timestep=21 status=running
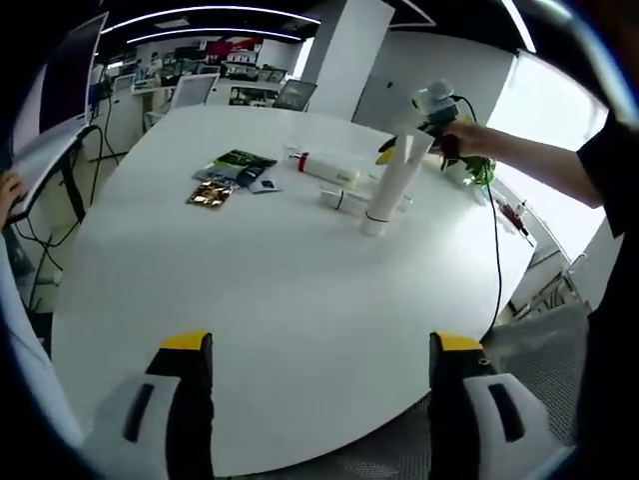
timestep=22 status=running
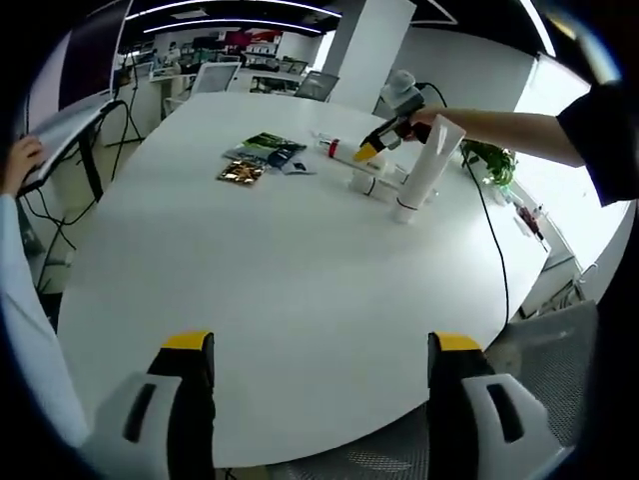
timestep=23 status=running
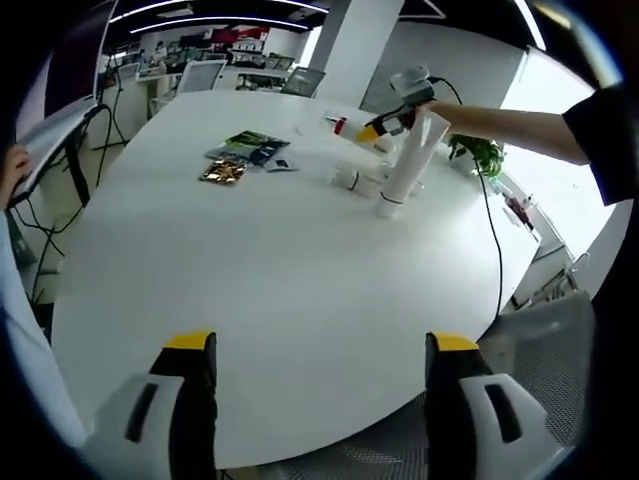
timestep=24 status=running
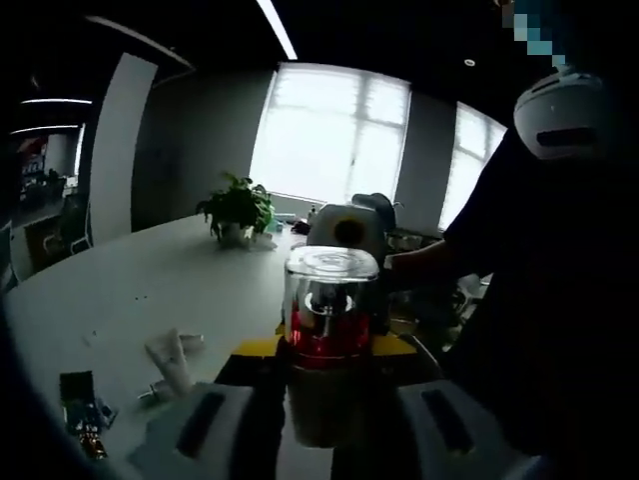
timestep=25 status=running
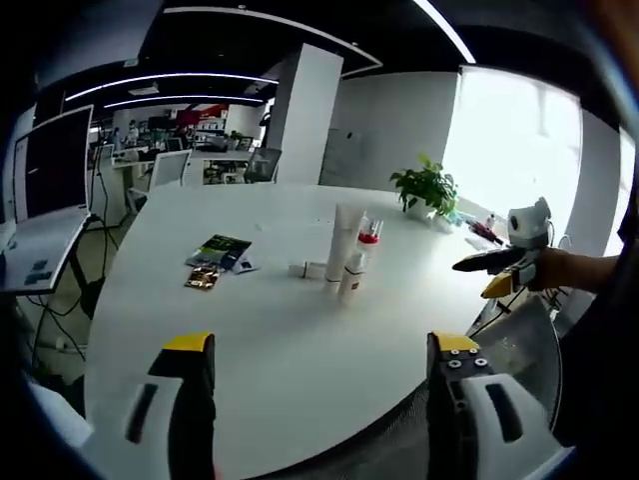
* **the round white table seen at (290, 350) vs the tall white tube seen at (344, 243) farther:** tall white tube
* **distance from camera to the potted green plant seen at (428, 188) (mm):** 992
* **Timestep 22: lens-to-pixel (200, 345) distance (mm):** 81
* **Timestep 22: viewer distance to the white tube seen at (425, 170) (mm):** 270
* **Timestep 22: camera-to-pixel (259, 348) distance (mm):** 155
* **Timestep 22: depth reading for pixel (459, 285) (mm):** 278
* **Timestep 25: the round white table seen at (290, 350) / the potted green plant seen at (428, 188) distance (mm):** 1026
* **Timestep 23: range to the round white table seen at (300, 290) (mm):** 208
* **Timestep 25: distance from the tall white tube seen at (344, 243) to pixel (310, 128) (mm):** 2867
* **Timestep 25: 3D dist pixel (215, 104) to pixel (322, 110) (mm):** 3809
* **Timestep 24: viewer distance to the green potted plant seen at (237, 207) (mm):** 963
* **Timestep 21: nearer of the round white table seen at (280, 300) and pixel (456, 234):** round white table seen at (280, 300)
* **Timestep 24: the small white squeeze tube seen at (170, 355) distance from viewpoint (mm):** 193
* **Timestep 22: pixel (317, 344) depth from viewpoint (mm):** 172
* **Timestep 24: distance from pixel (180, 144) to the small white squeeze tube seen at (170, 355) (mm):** 3241
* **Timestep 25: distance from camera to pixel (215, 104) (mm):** 4330
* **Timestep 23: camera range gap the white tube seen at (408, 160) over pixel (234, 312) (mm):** 98
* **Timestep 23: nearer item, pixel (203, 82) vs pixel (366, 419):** pixel (366, 419)
